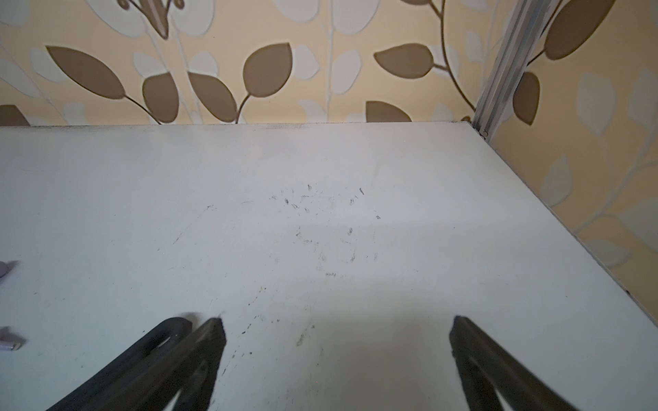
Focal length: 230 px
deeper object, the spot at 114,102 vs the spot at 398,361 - The spot at 114,102.
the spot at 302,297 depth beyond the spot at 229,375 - 4.0 cm.
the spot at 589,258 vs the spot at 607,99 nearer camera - The spot at 589,258.
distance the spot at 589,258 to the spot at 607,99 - 19.1 cm.
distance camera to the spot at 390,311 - 19.5 cm.
